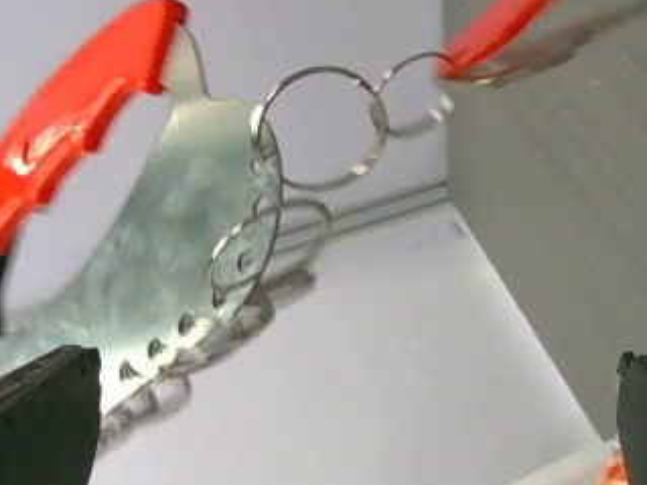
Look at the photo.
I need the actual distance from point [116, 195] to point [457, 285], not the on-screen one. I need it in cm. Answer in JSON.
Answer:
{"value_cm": 40.6}
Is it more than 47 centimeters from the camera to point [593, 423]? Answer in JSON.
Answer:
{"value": true}
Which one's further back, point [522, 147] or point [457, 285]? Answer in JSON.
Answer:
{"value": "point [457, 285]"}
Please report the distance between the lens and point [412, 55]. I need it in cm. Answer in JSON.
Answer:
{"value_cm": 96.9}
